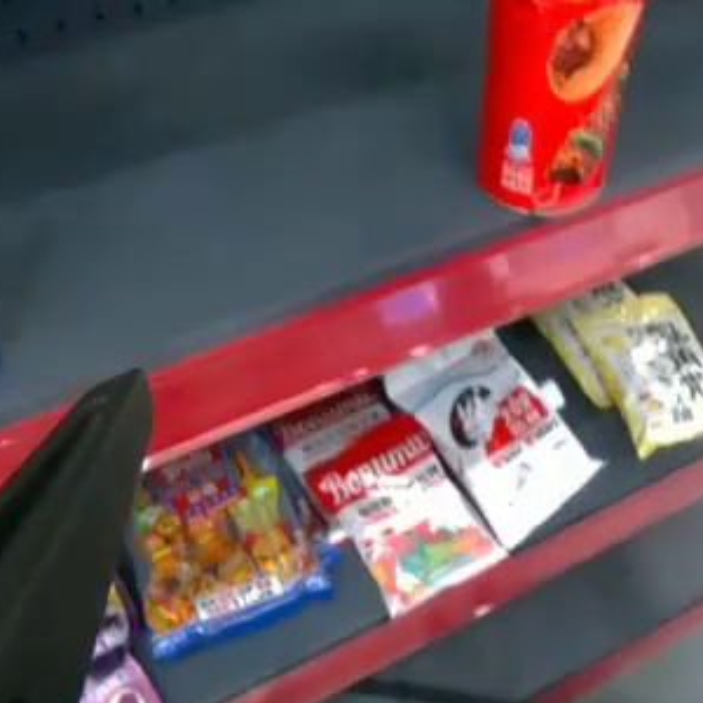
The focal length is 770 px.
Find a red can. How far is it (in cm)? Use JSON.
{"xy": [561, 38], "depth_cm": 30.8}
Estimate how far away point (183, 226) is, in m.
0.382
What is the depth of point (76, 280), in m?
0.361
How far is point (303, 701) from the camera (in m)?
0.678
